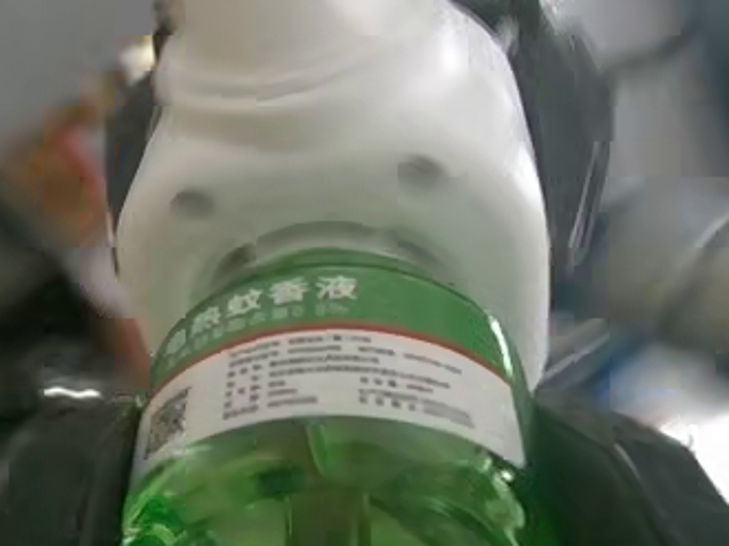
1. For this image, is point (199, 458) less than 4in away from the camera?
yep
2. Distance from camera to point (376, 60): does it exceed 5in?
nope
3. Give me the depth of point (394, 43). In inches, please. Just the number.
3.8
4. What's the depth to point (100, 531) in inches? Just the number.
2.7
5. Determine whether point (434, 315) is positioned at a distance of less than 1.9in from the camera.
nope
